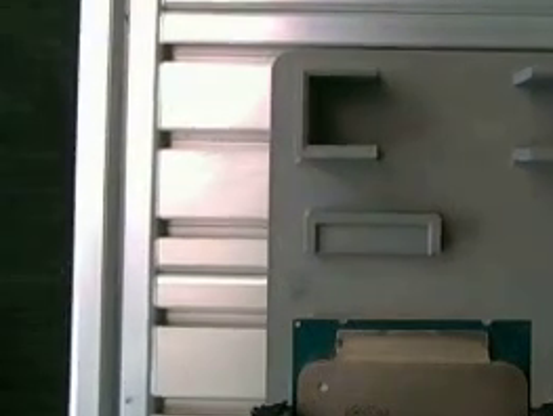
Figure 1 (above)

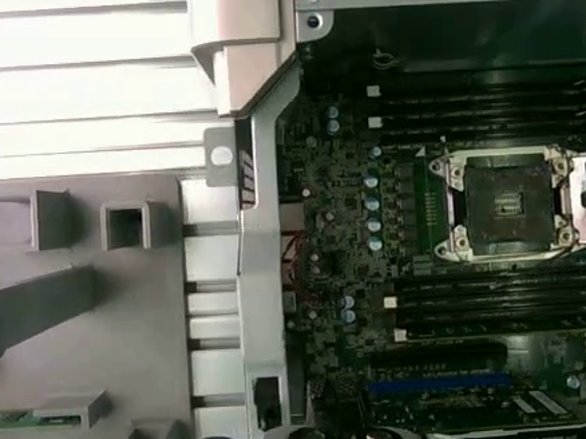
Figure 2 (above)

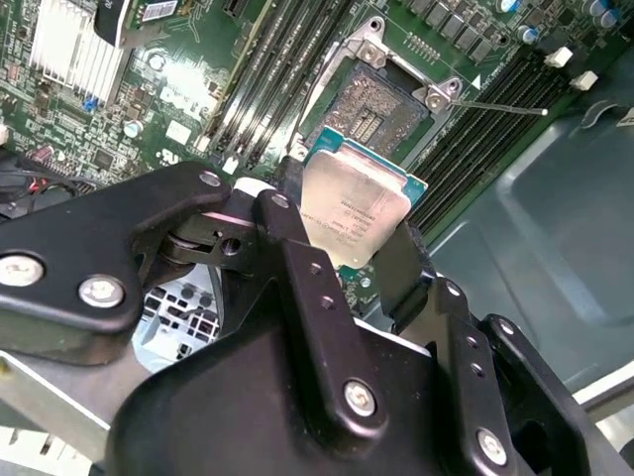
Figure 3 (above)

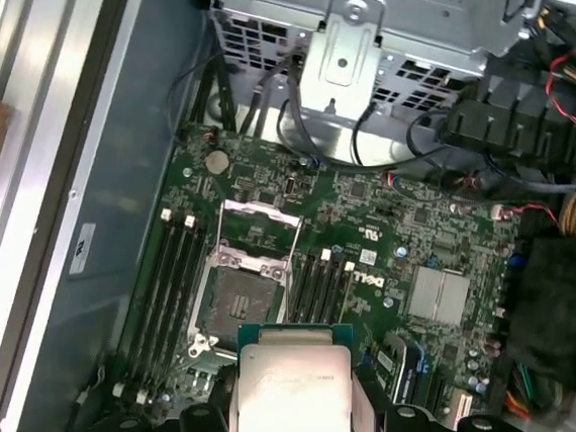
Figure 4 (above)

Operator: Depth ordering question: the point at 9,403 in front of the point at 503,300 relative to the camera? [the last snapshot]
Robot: yes
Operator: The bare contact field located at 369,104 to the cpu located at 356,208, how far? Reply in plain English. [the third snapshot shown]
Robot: The cpu located at 356,208 lies at a distance from the bare contact field located at 369,104 of about 10.6 centimeters.
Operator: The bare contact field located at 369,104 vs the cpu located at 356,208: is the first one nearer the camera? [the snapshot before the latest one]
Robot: no
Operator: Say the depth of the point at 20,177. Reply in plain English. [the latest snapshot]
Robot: The point at 20,177 sits 35.7 centimeters from the camera.
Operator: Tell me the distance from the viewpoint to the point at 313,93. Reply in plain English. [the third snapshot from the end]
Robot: The point at 313,93 sits 35.1 centimeters from the camera.
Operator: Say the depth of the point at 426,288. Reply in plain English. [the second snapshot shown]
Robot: The distance from the camera to the point at 426,288 is 35.0 centimeters.
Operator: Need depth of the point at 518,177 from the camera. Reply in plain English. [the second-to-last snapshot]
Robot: The z-distance from the camera to the point at 518,177 is 24.3 centimeters.
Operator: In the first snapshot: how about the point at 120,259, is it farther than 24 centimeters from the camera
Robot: yes
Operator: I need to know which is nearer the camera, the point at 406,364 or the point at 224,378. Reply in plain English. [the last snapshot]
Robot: Comparing the point at 406,364 and the point at 224,378, the smaller distance from the camera belongs to the point at 224,378.
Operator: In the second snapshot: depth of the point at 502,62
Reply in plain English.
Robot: The camera is separated from the point at 502,62 by 33.7 centimeters.
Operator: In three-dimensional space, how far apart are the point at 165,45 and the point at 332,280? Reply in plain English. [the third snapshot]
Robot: The distance separating the point at 165,45 and the point at 332,280 is roughly 19.6 centimeters.
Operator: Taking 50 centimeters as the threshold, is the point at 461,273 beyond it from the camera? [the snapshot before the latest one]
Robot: no
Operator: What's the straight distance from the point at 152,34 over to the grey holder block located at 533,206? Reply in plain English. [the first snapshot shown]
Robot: The 3D distance between the point at 152,34 and the grey holder block located at 533,206 comes to 18.8 centimeters.
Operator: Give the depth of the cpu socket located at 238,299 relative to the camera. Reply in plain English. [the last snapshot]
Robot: The range from the camera to the cpu socket located at 238,299 is 33.5 centimeters.
